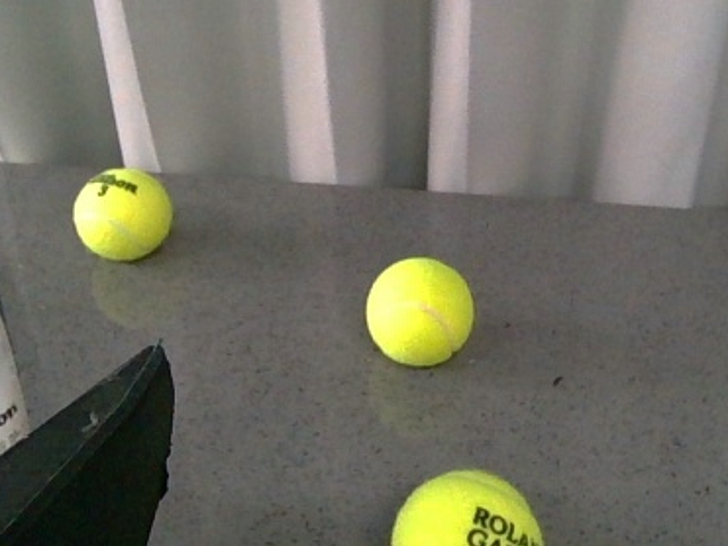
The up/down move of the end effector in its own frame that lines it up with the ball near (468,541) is 8.3 in down.
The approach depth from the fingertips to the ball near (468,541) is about 5.1 in.
